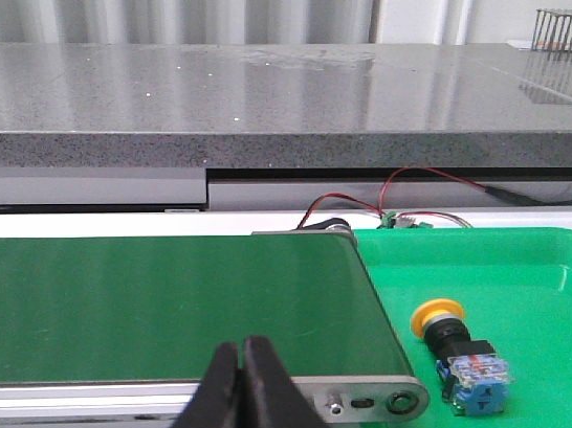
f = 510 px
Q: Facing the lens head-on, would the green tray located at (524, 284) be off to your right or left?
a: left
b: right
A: a
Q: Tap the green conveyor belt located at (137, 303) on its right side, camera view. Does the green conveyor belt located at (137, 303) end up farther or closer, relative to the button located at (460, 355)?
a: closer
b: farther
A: b
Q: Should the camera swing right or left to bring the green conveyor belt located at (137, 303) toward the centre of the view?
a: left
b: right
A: a
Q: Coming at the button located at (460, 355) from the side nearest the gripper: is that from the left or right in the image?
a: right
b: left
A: b
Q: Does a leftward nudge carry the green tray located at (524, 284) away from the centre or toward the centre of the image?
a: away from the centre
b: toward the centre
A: b
